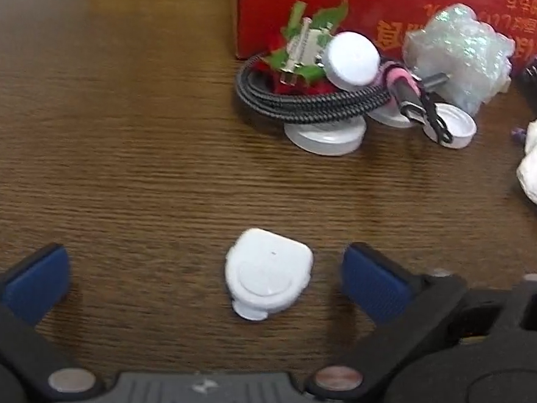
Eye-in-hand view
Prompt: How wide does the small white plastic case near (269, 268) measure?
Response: around 0.027 meters

